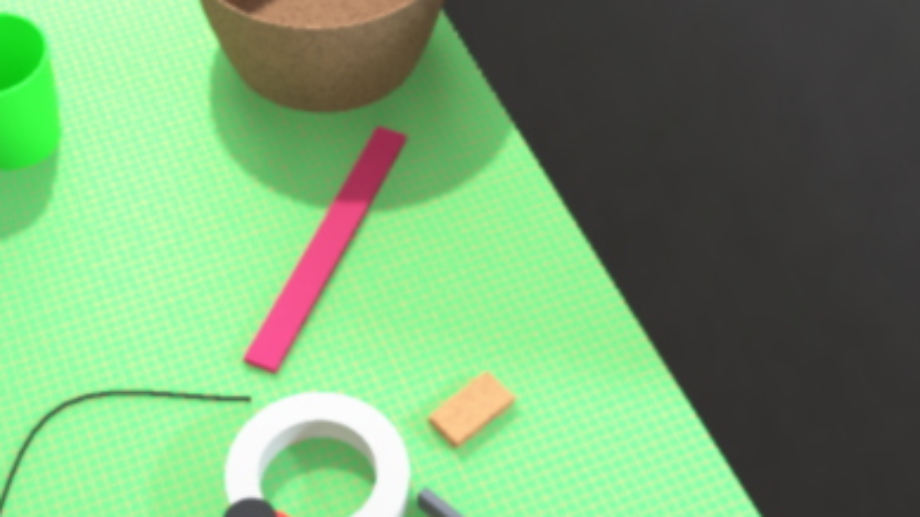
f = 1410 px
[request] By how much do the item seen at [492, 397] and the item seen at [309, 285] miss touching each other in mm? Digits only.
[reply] 108
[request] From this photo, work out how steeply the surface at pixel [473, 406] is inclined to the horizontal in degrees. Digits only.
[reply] 0
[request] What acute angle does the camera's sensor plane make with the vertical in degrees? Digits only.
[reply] 54
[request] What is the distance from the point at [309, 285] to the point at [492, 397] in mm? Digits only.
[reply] 154
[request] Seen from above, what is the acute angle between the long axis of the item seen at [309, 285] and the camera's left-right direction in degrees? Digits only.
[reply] 68
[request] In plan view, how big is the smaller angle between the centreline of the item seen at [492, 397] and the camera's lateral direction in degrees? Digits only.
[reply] 44
